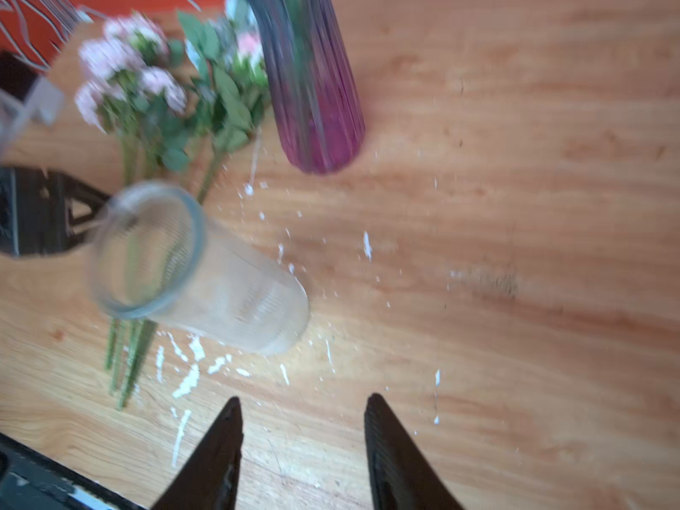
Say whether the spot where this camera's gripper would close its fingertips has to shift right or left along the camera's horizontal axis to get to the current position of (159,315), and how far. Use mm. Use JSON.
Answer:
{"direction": "left", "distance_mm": 75}

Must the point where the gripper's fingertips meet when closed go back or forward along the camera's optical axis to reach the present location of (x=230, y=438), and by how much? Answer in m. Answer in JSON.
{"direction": "back", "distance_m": 0.020}

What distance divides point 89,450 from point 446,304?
0.413 m

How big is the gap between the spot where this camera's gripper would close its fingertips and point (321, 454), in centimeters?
21.6

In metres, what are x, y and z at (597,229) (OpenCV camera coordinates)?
(0.245, -0.024, 0.309)

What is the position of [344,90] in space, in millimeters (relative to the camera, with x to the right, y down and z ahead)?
(2, -156, 287)

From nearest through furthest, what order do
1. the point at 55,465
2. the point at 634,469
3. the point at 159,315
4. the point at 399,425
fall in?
the point at 399,425 → the point at 159,315 → the point at 634,469 → the point at 55,465

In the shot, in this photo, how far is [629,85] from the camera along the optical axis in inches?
13.89

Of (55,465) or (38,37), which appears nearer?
(55,465)

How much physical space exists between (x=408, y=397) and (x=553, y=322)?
14.5 centimetres

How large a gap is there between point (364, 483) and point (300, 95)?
1.104 ft

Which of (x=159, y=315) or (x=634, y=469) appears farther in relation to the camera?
(x=634, y=469)

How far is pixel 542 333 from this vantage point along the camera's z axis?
285 millimetres

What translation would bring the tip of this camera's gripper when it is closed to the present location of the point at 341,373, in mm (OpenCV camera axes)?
(12, 63, 196)

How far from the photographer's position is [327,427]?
10.93 inches

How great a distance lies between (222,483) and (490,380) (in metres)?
0.266

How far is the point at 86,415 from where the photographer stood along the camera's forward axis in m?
0.302

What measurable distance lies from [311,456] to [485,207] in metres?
0.295

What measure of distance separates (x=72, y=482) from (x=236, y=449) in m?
0.378

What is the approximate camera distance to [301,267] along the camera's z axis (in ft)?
1.087

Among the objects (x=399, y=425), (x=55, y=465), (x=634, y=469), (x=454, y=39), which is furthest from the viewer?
(x=454, y=39)

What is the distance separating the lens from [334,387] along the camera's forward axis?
28.8 centimetres

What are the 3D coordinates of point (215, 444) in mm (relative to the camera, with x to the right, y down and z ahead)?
(-31, 44, 69)

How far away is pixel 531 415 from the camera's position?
26.6cm

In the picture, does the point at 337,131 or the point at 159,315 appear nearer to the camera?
the point at 159,315

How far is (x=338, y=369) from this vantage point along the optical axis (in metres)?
0.292

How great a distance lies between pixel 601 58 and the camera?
0.369m
